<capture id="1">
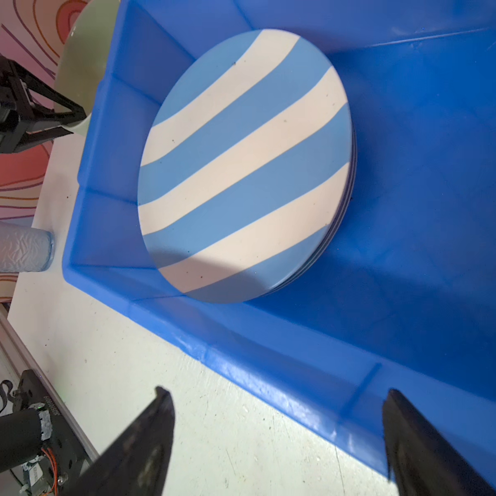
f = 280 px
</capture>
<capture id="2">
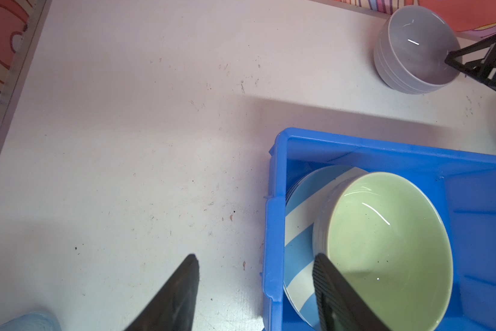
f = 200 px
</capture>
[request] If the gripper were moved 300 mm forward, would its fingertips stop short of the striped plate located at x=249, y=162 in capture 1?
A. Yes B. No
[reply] B. No
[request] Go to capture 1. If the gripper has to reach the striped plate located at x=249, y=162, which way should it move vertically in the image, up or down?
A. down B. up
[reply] B. up
